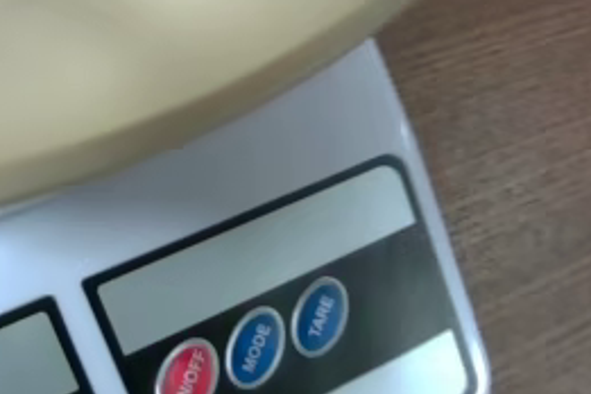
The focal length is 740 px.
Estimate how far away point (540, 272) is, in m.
0.18
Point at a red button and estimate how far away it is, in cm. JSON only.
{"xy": [189, 377], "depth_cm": 13.4}
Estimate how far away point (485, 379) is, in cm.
15.7
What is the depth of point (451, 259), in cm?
15.3
